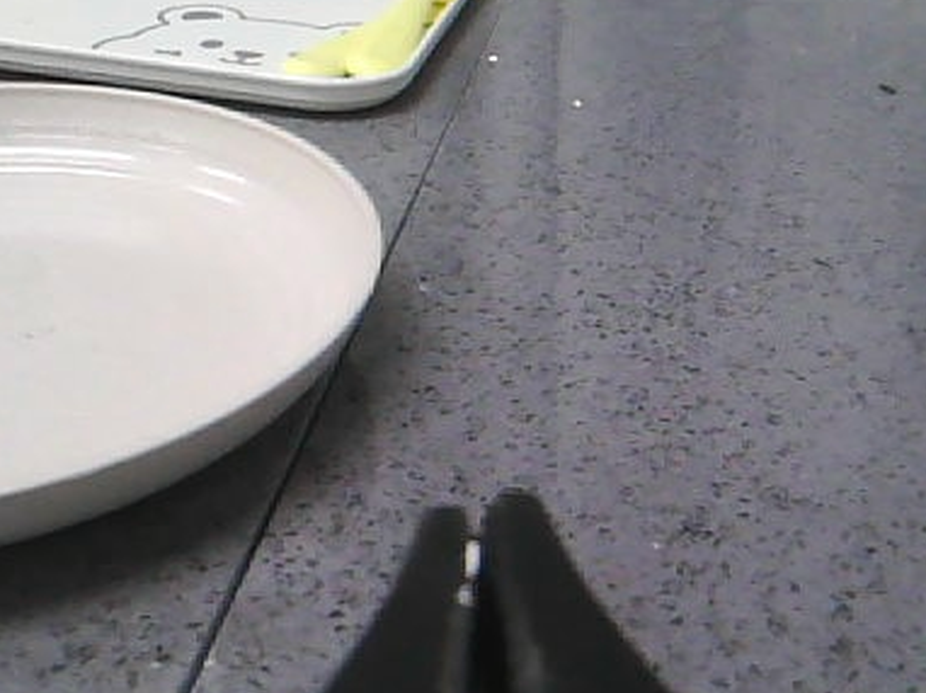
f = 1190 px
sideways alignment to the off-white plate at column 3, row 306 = Left by 118 mm.
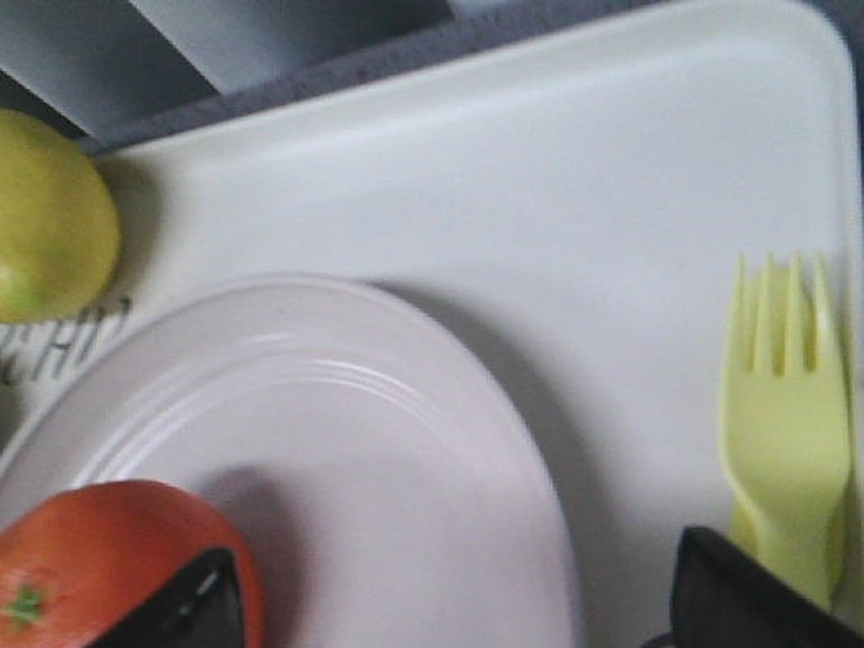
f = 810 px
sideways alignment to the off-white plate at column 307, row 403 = Left by 46 mm.
